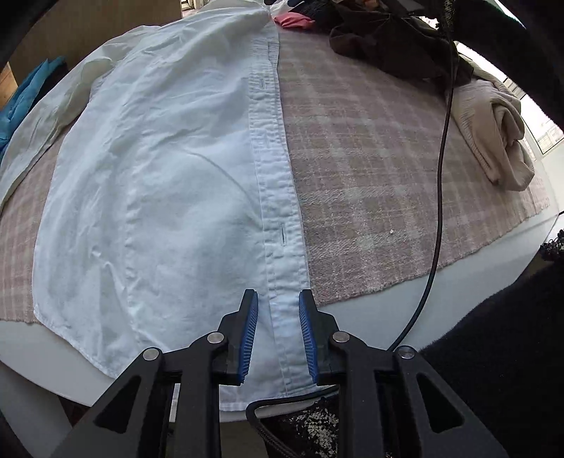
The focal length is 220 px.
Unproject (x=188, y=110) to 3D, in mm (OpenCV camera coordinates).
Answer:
(-84, -118, 161)

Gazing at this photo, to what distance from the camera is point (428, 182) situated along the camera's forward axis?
6.59 inches

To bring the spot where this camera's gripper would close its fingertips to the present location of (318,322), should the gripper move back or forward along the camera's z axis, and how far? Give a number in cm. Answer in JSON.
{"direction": "back", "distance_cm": 4.0}

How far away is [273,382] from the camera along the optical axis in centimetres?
11.4

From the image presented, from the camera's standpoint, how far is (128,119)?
0.159 metres

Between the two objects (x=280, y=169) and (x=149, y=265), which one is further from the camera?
(x=280, y=169)

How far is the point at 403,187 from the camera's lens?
0.162m

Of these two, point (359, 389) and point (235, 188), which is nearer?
point (359, 389)

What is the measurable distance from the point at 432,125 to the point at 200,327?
0.326 meters

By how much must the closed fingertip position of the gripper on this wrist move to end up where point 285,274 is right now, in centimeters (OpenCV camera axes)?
(0.4, -1.2, 0.2)

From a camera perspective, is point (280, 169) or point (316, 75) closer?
point (280, 169)

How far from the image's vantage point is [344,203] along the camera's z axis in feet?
0.497

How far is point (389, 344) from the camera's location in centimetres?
12.6

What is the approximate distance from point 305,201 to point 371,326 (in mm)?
99

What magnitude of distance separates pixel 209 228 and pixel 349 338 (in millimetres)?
104

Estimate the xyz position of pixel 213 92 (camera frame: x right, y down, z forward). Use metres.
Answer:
(-0.065, -0.144, 0.171)

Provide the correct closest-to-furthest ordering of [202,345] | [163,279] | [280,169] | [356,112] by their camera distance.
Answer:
[202,345] < [163,279] < [280,169] < [356,112]

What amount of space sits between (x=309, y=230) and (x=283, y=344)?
7.6 cm

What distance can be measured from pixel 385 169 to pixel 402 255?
0.075m

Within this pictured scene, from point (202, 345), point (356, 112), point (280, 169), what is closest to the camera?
point (202, 345)

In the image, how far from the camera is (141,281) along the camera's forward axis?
124mm

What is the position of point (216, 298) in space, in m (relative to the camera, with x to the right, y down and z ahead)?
(-0.039, 0.038, 0.126)

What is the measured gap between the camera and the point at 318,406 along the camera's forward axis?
0.111 meters

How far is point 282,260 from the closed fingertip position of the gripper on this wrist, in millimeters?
22

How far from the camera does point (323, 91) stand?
0.612 ft

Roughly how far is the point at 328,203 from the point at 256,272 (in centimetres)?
7.0

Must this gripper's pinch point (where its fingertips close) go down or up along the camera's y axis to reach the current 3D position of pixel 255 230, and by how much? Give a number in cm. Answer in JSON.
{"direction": "up", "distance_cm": 3.9}
